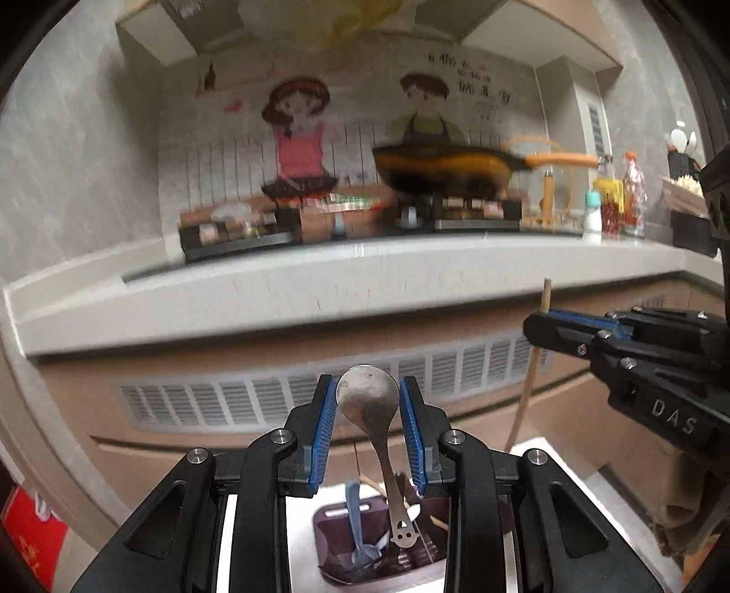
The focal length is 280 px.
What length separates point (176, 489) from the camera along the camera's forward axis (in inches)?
2.07

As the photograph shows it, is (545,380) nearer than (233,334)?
No

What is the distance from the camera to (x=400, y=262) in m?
0.225

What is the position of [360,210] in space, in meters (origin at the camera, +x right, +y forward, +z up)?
(-0.015, 0.774, 0.282)

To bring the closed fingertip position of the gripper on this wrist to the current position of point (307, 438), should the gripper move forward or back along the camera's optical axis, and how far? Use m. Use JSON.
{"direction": "back", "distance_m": 0.050}

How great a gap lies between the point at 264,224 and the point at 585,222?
2.750ft

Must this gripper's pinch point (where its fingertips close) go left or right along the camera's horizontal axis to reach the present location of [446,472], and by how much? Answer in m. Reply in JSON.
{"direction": "right", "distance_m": 0.023}

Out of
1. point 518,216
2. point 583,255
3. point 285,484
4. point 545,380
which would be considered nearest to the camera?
point 285,484

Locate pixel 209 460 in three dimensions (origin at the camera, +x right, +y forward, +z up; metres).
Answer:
(-0.046, 0.065, -0.045)

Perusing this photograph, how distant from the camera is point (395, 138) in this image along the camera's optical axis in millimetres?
720

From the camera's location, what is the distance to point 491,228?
1.497 feet

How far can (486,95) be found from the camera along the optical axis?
2.293ft

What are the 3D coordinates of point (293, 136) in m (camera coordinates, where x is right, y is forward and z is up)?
(-0.206, 0.670, 0.488)

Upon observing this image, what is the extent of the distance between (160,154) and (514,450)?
1.145 metres

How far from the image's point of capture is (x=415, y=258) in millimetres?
226

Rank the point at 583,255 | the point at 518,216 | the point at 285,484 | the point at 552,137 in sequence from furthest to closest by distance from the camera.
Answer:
the point at 552,137 > the point at 518,216 > the point at 583,255 > the point at 285,484

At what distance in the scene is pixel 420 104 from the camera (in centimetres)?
69.0

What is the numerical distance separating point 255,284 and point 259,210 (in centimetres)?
61.3

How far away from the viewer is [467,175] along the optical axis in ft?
1.384

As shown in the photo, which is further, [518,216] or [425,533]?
[518,216]

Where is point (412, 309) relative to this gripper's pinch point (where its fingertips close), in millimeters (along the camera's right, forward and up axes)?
(41, 111, 34)

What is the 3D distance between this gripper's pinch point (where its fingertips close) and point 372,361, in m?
0.148

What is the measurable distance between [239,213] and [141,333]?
611 millimetres

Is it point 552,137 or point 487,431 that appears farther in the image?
point 552,137

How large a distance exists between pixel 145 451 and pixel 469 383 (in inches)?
18.41

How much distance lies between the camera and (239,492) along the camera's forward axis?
0.179 feet

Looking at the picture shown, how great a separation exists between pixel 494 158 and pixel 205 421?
0.574 metres
